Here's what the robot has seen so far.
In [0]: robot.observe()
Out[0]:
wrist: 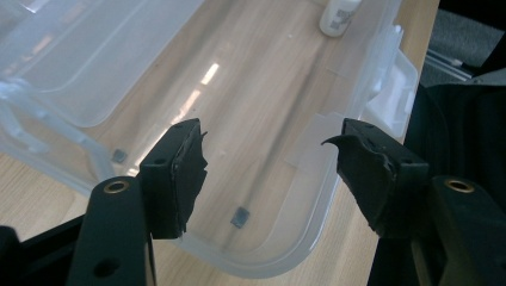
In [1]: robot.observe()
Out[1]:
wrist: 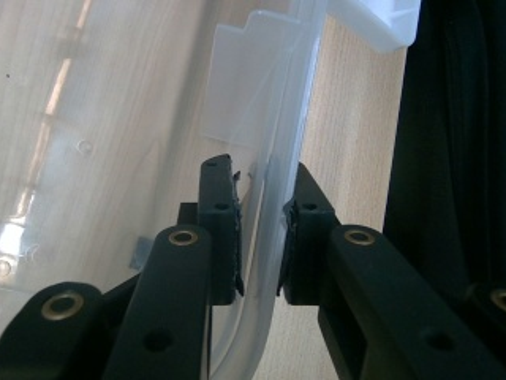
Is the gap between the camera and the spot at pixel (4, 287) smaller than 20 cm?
Yes.
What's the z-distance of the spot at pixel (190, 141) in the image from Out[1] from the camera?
About 17 cm.
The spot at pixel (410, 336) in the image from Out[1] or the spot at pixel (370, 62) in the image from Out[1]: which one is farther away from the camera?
The spot at pixel (370, 62) in the image from Out[1].
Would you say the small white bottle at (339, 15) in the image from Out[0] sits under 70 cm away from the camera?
Yes.
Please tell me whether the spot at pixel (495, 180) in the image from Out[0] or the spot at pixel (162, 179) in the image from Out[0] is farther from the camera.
The spot at pixel (495, 180) in the image from Out[0].
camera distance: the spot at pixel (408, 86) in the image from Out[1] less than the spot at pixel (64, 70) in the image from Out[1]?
No.
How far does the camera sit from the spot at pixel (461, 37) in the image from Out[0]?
About 130 cm.
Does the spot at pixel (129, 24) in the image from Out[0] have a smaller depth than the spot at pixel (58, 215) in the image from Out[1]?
No.
